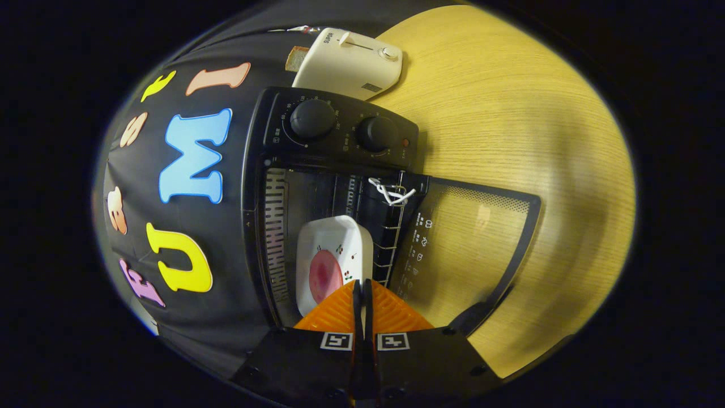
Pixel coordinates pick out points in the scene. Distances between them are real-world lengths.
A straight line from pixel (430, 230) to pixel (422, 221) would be 1.5 cm long.
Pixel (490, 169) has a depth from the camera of 14.2 cm.
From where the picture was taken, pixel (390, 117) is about 15.9 cm away.
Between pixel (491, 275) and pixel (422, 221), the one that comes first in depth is pixel (491, 275).
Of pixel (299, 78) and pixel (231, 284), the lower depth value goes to pixel (299, 78).
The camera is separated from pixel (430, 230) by 19.6 cm.
